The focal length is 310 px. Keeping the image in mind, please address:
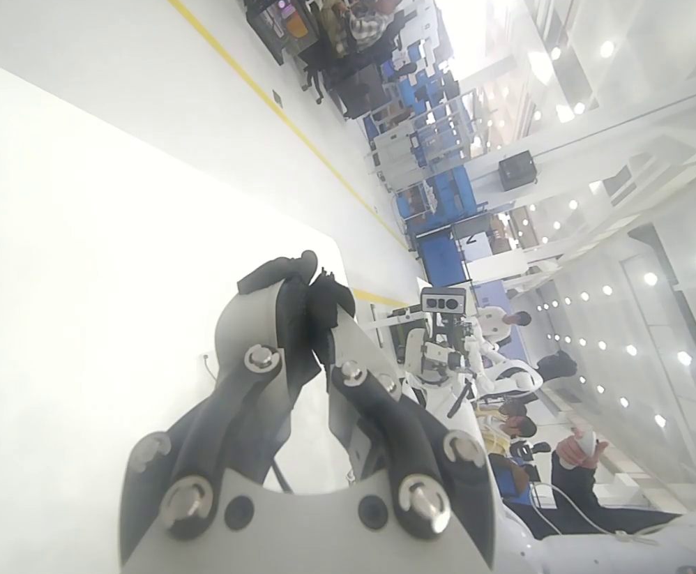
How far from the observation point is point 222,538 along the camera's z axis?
5.2 cm

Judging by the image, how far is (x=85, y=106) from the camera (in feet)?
3.32

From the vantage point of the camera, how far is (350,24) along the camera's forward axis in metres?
3.00

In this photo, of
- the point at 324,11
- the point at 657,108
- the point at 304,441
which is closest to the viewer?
the point at 304,441

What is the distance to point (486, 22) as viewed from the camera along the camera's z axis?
17.760ft

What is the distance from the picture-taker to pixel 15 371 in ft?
0.72

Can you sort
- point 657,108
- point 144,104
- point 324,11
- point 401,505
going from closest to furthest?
1. point 401,505
2. point 144,104
3. point 324,11
4. point 657,108

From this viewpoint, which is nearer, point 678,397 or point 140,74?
point 140,74

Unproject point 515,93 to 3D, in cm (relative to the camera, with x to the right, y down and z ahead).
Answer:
(287.0, -340.1, 589.9)

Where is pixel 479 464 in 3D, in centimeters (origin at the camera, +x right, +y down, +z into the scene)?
(2.9, 4.0, 7.3)

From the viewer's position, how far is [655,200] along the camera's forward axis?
5.35 m

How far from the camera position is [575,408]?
251.56 inches

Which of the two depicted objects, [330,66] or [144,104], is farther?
[330,66]

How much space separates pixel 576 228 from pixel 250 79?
646.4 cm

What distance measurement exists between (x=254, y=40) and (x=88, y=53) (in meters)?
1.83

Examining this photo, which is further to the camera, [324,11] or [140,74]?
[324,11]

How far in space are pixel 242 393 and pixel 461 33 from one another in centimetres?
685.9

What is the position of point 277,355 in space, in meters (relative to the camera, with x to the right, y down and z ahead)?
(-0.022, 0.021, 0.091)

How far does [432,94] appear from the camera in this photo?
5.31m

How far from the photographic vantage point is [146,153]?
0.41 metres

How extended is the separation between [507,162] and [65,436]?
6.59 m

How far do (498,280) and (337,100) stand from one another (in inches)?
175.19

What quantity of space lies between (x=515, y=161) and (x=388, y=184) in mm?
2134
